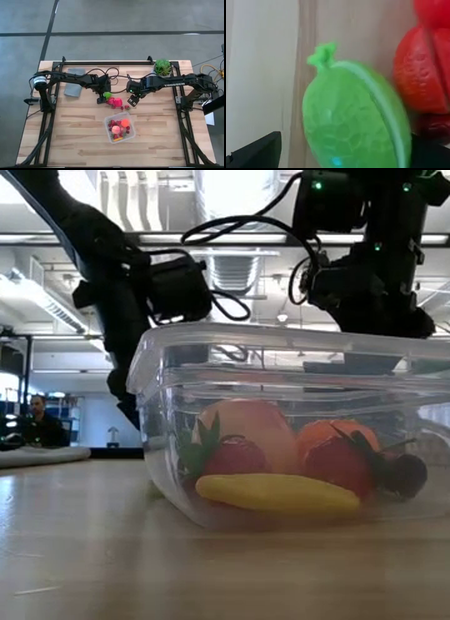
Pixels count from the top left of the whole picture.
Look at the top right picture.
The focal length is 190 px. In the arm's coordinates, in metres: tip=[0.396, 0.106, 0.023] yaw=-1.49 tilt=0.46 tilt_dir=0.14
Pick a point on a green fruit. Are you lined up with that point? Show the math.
Green fruit: at (355, 143)
Going straight down, the gripper lands at: (341, 140)
Offset right in the image: about 0.005 m
Offset up in the image: about 0.000 m
Image right, in the arm's axes = (cos(yaw), sin(yaw)) = (cos(-1.49), sin(-1.49)) = (0.081, -0.997)
Image up, in the arm's axes = (-sin(yaw), cos(yaw)) = (0.997, 0.081)
Move = offset right * image right + offset up * image up = 0.005 * (0.081, -0.997) + 0.000 * (0.997, 0.081) = (0.000, -0.005) m
Target = tip + move = (0.396, 0.106) + (0.000, -0.005) = (0.396, 0.101) m
Length of the move = sqrt(0.000^2 + (-0.005)^2) = 0.005 m
Lined up (within 0.02 m)? 0.005 < 0.02, so yes
